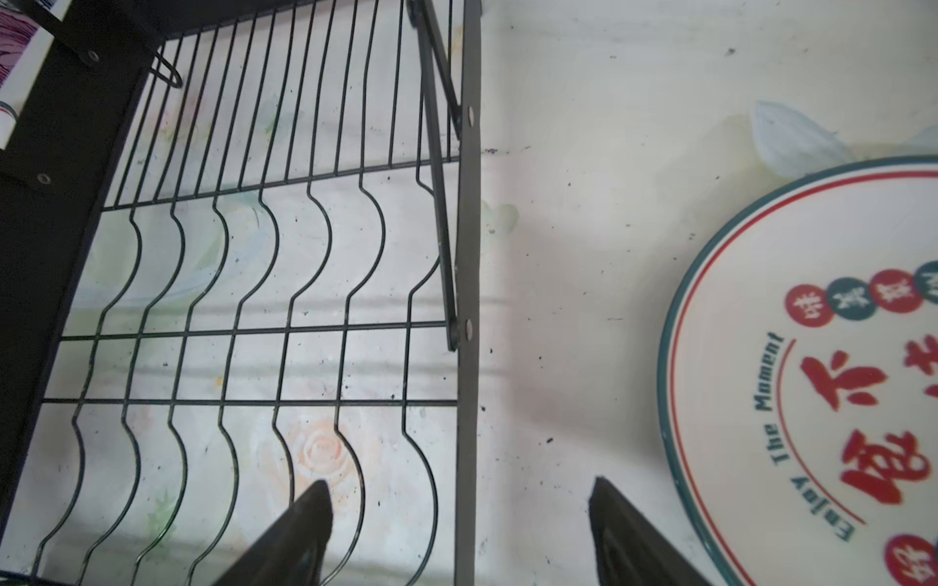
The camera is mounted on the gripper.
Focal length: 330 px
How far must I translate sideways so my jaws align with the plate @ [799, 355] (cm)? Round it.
15 right
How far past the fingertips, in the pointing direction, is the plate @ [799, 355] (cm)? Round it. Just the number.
6
